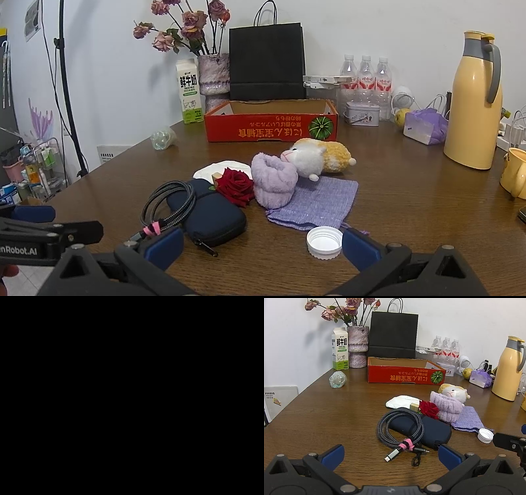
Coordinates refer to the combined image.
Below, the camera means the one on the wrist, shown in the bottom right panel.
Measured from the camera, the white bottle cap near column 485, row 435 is 28.5 centimetres away.
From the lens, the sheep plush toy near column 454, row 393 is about 37.4 centimetres away.
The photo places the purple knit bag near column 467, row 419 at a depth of 36.3 centimetres.
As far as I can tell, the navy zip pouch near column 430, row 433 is 27.3 centimetres from the camera.
